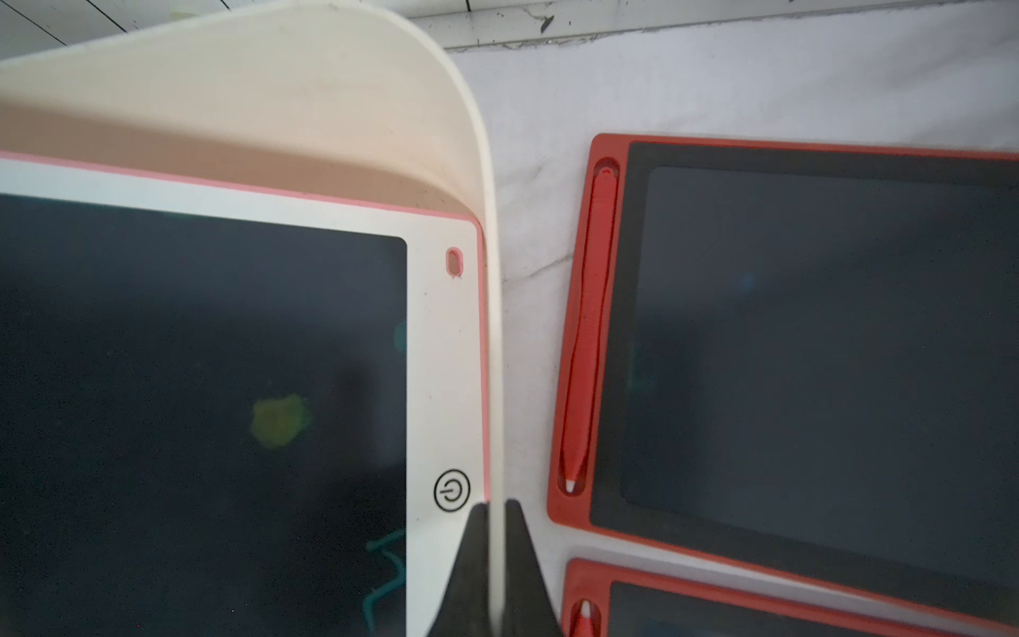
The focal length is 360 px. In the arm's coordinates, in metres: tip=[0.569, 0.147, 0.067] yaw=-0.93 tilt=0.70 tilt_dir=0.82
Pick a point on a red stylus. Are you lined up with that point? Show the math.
Red stylus: pixel (586, 330)
Spot straight below the gripper: (513, 487)
Error right in the image ≈ 0.029 m
Error up in the image ≈ 0.053 m
Image right, in the arm's axes = (cos(yaw), sin(yaw)) = (cos(-0.93), sin(-0.93)) = (0.598, -0.802)
Image up, in the arm's axes = (-sin(yaw), cos(yaw)) = (0.802, 0.598)
Move = error right × image right + error up × image up = 0.029 × (0.598, -0.802) + 0.053 × (0.802, 0.598) = (0.060, 0.008) m
Target = tip + move = (0.569, 0.147) + (0.060, 0.008) = (0.629, 0.155) m
Length of the move = √(0.060² + 0.008²) = 0.061 m
Lined up (within 0.02 m)? 0.061 ≥ 0.02, so no
